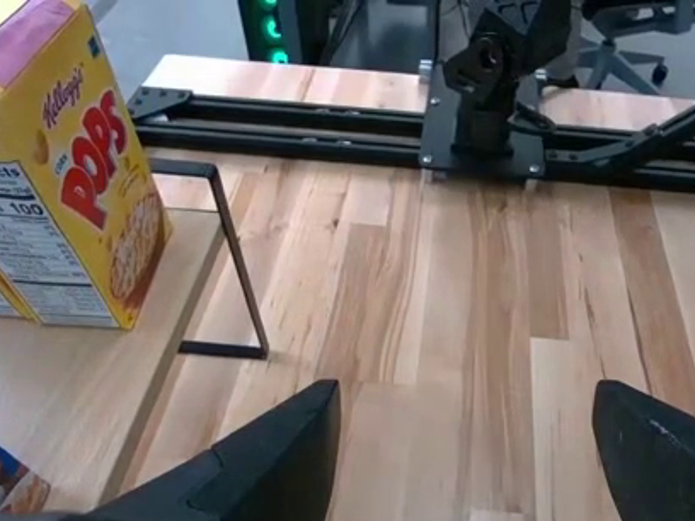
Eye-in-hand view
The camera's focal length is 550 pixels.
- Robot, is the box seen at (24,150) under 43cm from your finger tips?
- yes
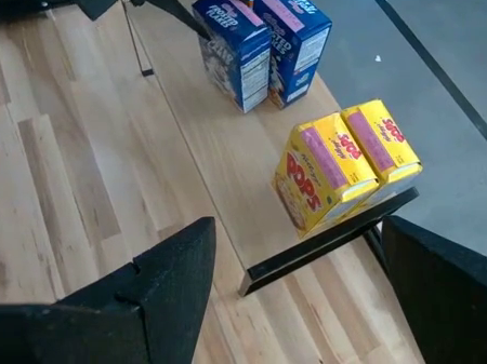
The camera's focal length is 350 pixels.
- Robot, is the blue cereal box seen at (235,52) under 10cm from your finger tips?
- no
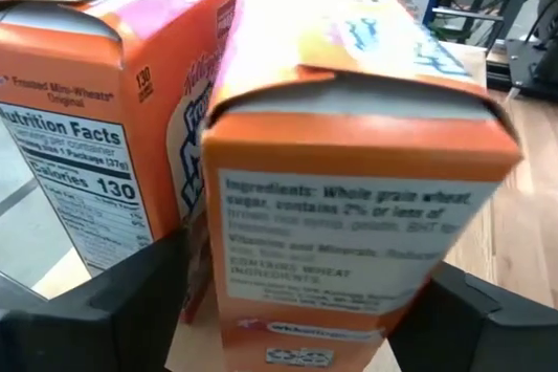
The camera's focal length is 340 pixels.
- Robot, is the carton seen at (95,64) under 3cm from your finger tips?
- no
